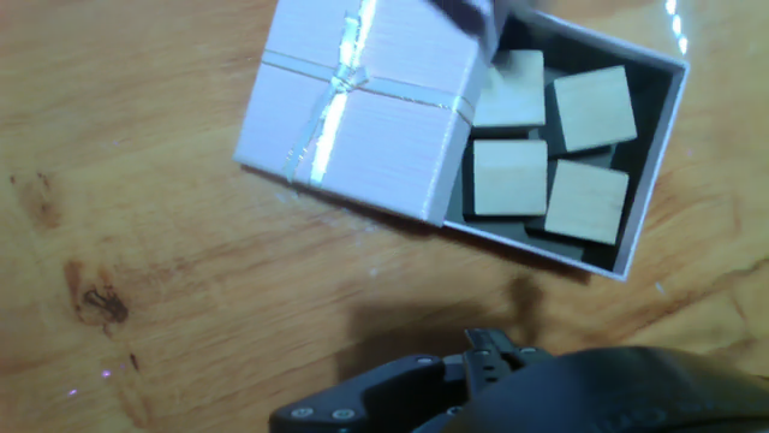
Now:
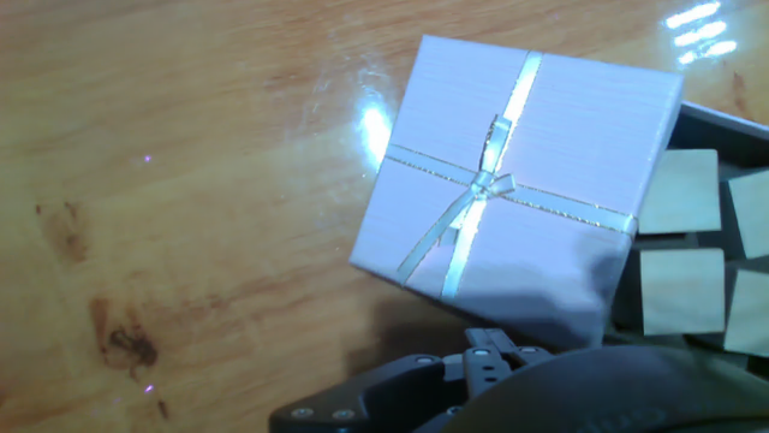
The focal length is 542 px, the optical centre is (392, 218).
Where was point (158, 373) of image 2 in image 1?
[128, 329]
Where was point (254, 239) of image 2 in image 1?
[216, 208]
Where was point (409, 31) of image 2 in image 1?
hidden
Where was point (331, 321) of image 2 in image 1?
[287, 281]
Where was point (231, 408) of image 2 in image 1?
[196, 359]
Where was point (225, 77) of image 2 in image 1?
[187, 58]
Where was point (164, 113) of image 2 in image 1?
[130, 91]
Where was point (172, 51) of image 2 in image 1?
[138, 33]
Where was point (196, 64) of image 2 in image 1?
[160, 46]
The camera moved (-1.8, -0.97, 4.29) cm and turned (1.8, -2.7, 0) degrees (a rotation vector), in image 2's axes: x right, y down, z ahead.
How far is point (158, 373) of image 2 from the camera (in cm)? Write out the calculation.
In image 1: (128, 329)
Lens distortion: small
With the camera's turn undone = (128, 329) rotated by (-1.8, 2.7, 0) degrees = (157, 344)
Shift in y = 344 - 373 = -29 px
Pixels from centre = 344 - 218 = 126 px
Depth = (focal length · move down - pixels from centre · move ahead) / shift = (542 · (-0.97) - 126 · 4.29) / (-29) = (-525.74 - 540.54) / (-29) = -1066.28 / (-29) = 36.8 cm
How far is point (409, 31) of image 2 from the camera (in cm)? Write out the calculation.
In image 1: hidden, so can't triangulate
Depth ≈ 37.2 cm
